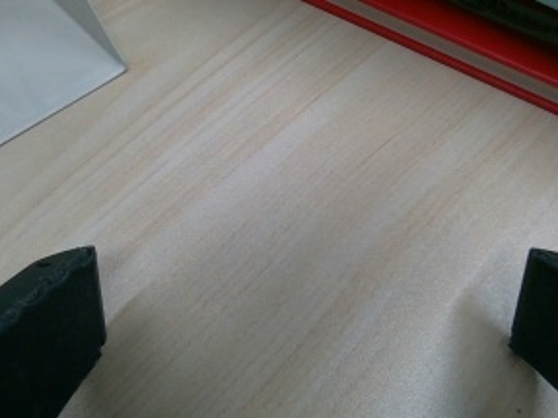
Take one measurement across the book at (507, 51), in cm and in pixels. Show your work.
Actual size ~ 1.7 cm
Edge pixels: (493, 84), (516, 32)
Size in the image = sqrt((516 - 493)**2 + (84 - 32)**2) = 57 px
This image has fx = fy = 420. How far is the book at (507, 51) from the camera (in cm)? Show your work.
Depth = focal length * actual size / size in the image = 420 * 1.7 / 57 = 12.5 cm
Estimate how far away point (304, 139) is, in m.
0.12
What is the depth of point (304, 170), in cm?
11.7
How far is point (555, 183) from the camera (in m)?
0.12
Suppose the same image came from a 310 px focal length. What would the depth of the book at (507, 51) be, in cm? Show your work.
Depth = focal length * actual size / size in the image = 310 * 1.7 / 57 = 9.2 cm
